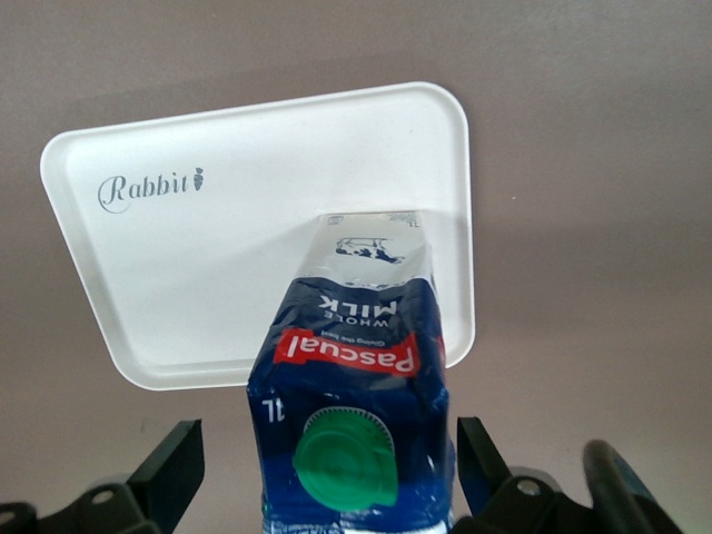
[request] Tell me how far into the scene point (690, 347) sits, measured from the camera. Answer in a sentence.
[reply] I'd estimate 34.5 cm.
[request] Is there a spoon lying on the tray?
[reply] No, there is no spoon on the tray.
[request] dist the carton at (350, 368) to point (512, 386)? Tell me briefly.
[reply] Approximately 26.1 cm.
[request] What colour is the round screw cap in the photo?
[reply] The screw cap is green.
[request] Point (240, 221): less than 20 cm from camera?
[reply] No.
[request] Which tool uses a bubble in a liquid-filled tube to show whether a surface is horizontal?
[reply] A spirit level uses a bubble to show whether a surface is horizontal.
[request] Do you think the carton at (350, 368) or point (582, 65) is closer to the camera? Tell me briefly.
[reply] The carton at (350, 368), I think.
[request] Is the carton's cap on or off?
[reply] The cap is on, so the carton is shut.
